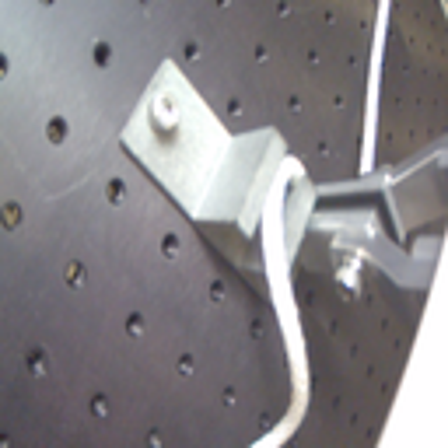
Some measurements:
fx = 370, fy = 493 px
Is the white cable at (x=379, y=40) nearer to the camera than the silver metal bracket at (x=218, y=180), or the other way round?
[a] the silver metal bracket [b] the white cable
[a] the silver metal bracket
